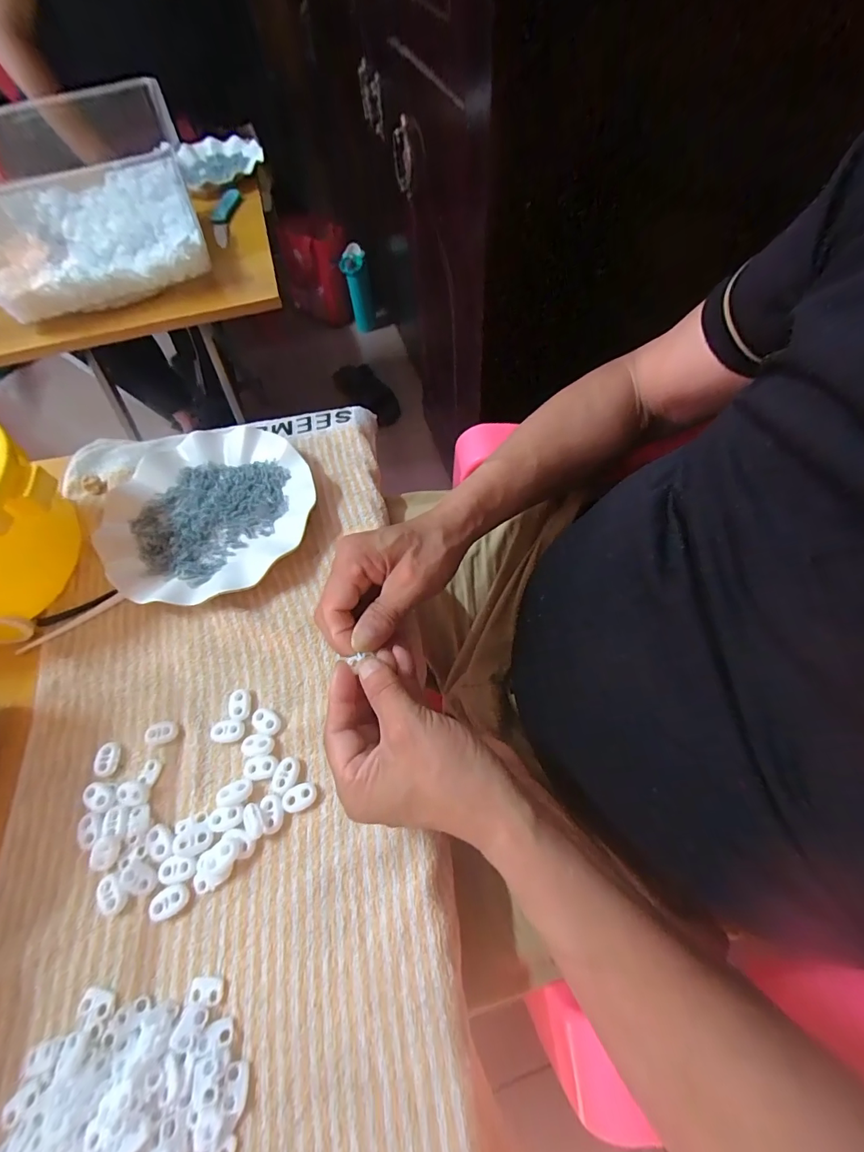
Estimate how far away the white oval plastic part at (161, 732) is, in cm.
31.5
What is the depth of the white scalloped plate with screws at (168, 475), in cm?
39.7
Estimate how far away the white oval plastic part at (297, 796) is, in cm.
29.1
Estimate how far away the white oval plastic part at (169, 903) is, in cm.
26.6
